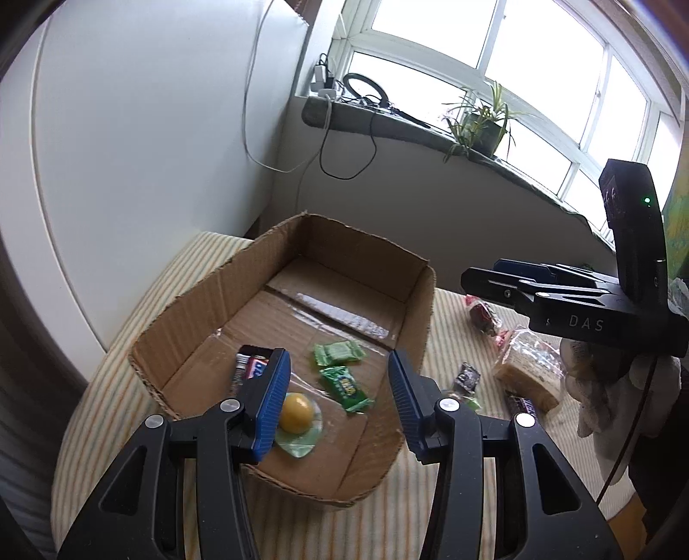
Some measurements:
**Which one is less deep in the scene, point (322, 73) or point (189, 374)?**
point (189, 374)

**distance from camera to point (355, 88)? Roughly is fine.**
about 105 cm

**Between point (189, 374) and point (473, 285), what's the distance? Roughly is fine.**
about 22 cm

**For point (144, 321) and point (369, 220), which is farther from the camera?**
point (369, 220)

**So how far away from us is point (476, 257) in this picture? Roughly is fine.**
about 77 cm

**Could you estimate how far point (473, 285) is from the camera? Roughly is fine.**
about 16 cm

**Distance, point (369, 220) to point (476, 257)? Roughly is fine.**
about 37 cm

